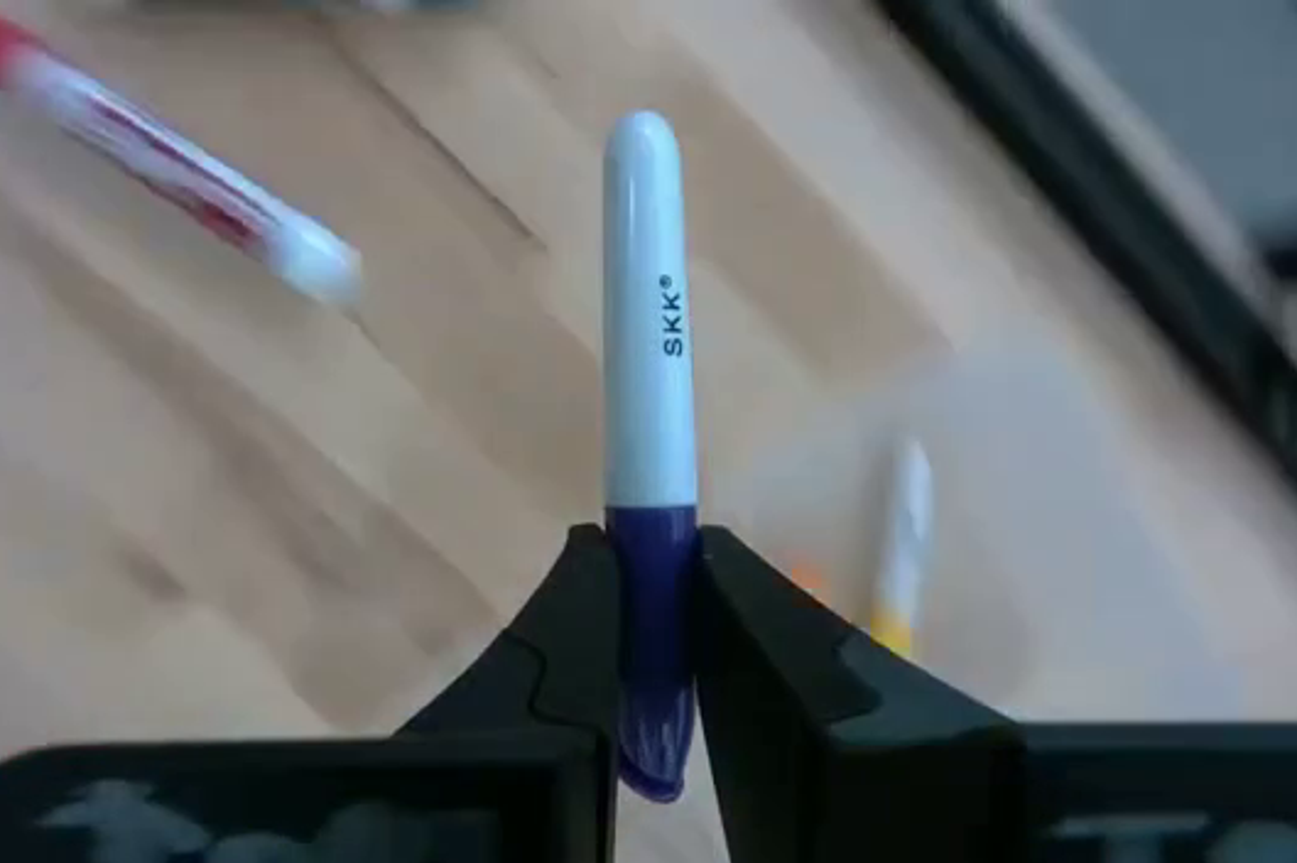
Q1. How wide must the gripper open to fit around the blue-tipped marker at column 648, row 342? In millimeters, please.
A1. 11 mm.

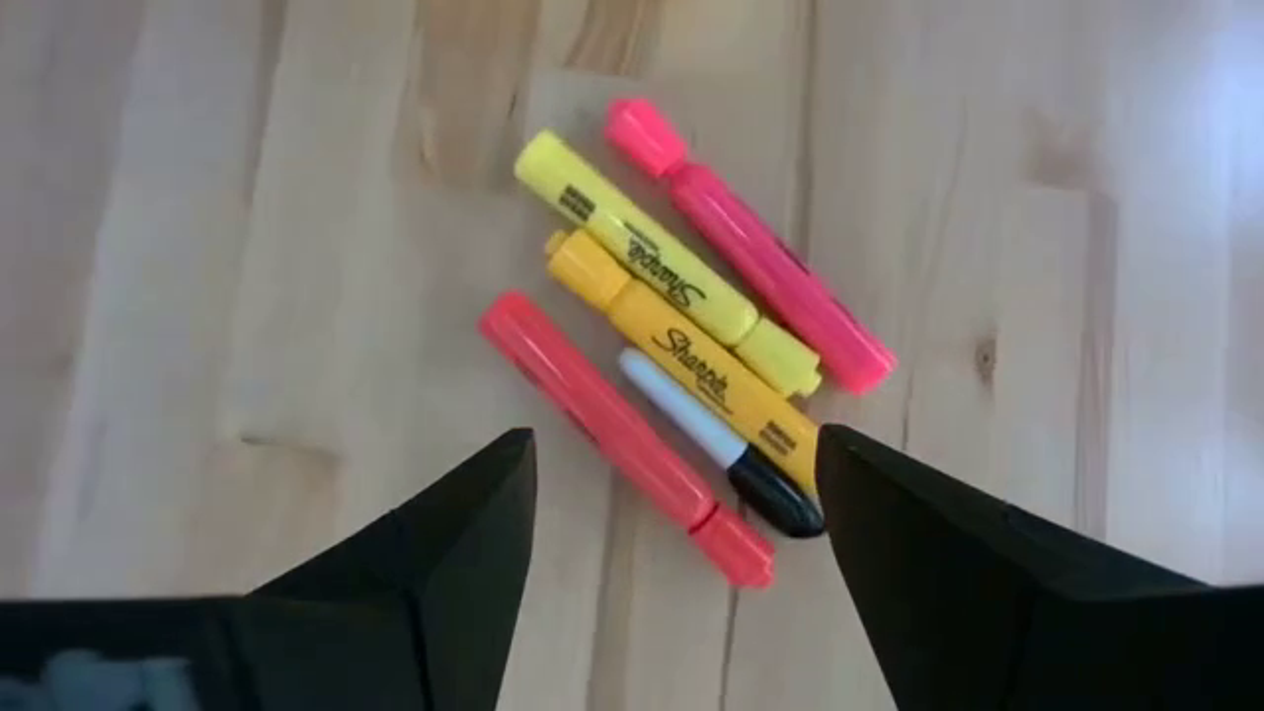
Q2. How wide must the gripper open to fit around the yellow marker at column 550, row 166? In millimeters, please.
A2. 16 mm.

